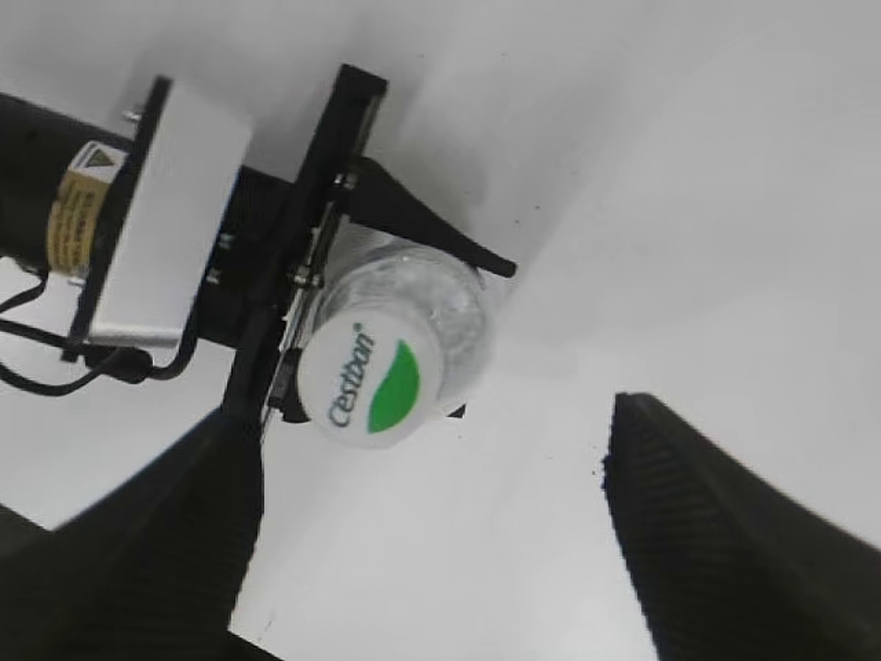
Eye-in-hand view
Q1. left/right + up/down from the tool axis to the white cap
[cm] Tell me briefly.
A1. Adjust 1.3 cm to the left and 0.3 cm up.

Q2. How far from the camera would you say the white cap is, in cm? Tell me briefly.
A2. Depth: 14.3 cm.

